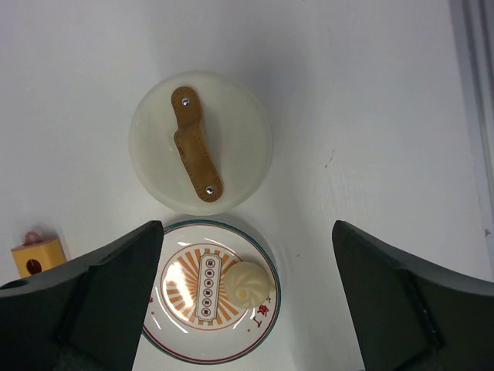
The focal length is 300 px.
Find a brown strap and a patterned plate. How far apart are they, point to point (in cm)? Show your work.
Brown strap: pixel (189, 137), depth ≈ 19.4 cm
Patterned plate: pixel (193, 324), depth ≈ 41.1 cm
Gap in the image plane ≈ 22.1 cm
Depth gap = 41.1 − 19.4 = 21.7 cm
Distance = √(gap in the image plane² + depth gap²) = √(22.1² + 21.7²) = 31.0 cm
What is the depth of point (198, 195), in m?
0.213
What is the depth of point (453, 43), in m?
0.351
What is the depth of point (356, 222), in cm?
38.7
